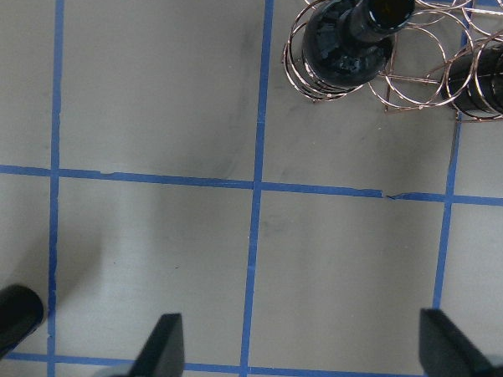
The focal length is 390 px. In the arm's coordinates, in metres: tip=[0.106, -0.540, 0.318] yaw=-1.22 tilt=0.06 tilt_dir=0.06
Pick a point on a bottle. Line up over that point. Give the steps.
Bottle: pixel (348, 40)
Where the gripper would land: (276, 214)
Gap right in the image ≈ 0.048 m
Gap up in the image ≈ 0.151 m
Image right, in the arm's axes = (cos(yaw), sin(yaw)) = (cos(-1.22), sin(-1.22)) = (0.344, -0.939)
Image up, in the arm's axes = (-sin(yaw), cos(yaw)) = (0.939, 0.344)
Move = gap right · image right + gap up · image up = 0.048 · (0.344, -0.939) + 0.151 · (0.939, 0.344) = (0.158, 0.007) m
Target = tip + move = (0.106, -0.540) + (0.158, 0.007) = (0.264, -0.533) m
Distance to move = √(0.158² + 0.007²) = 0.158 m
Already lined up (within 0.02 m)? 0.158 ≥ 0.02, so no
